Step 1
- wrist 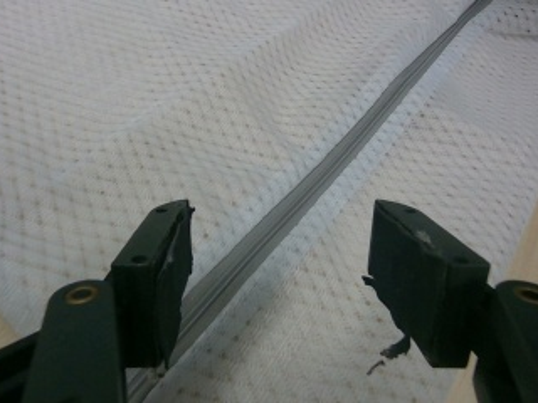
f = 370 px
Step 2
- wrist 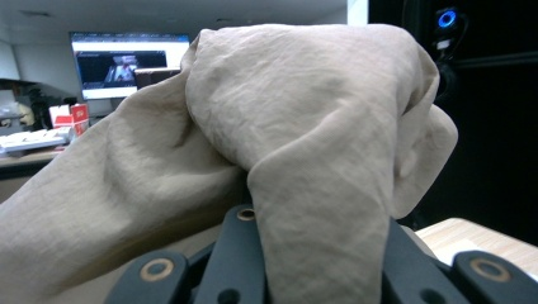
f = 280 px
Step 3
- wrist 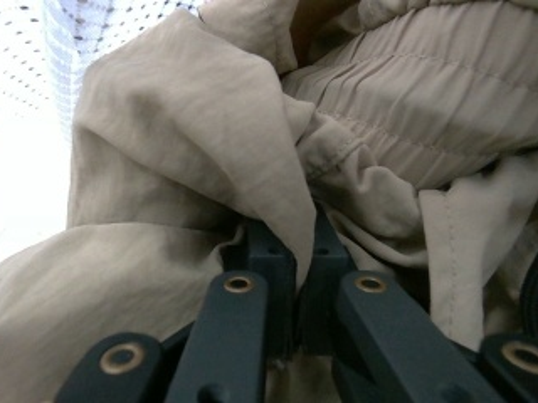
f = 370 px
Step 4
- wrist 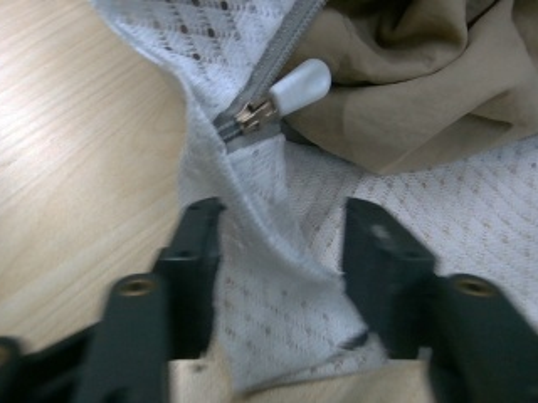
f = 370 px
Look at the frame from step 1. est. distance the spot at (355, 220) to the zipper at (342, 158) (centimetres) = 3.3
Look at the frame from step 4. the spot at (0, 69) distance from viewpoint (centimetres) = 17.9
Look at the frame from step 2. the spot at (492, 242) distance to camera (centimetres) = 60.2
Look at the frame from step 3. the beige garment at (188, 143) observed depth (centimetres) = 8.6
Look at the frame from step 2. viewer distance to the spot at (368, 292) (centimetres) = 5.6
